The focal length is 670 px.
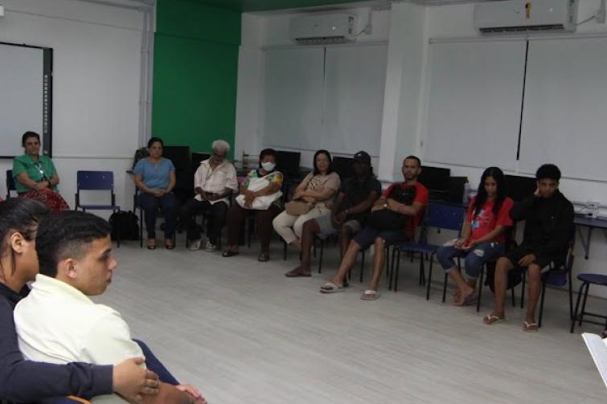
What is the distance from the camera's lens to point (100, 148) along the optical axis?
8405mm

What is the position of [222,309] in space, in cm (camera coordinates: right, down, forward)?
(-61, 82, 511)

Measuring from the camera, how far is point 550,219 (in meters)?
5.15

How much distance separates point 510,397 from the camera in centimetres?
359

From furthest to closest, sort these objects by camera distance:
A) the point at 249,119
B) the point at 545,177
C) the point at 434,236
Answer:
the point at 249,119 → the point at 434,236 → the point at 545,177

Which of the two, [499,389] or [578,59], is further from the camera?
[578,59]

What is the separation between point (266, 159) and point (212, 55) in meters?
2.42

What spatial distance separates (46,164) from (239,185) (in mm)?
2061

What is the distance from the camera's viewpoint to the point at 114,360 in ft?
5.57

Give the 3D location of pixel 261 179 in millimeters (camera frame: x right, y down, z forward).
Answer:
(-442, -241, 7282)

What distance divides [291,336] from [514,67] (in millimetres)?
3835

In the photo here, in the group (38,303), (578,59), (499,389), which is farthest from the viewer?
(578,59)

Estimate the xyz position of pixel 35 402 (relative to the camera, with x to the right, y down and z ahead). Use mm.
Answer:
(-662, 500, 1706)

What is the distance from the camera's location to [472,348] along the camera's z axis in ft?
14.7

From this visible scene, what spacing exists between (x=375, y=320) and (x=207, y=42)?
5.36 metres

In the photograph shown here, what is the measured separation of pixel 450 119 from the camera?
7257 mm

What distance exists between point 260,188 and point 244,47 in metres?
3.08

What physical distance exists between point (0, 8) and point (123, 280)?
314 cm

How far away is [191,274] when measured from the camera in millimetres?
6289

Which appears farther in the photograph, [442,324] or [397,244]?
[397,244]

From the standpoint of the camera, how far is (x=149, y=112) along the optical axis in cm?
867

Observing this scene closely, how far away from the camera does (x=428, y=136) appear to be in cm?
753

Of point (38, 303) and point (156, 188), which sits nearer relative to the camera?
point (38, 303)
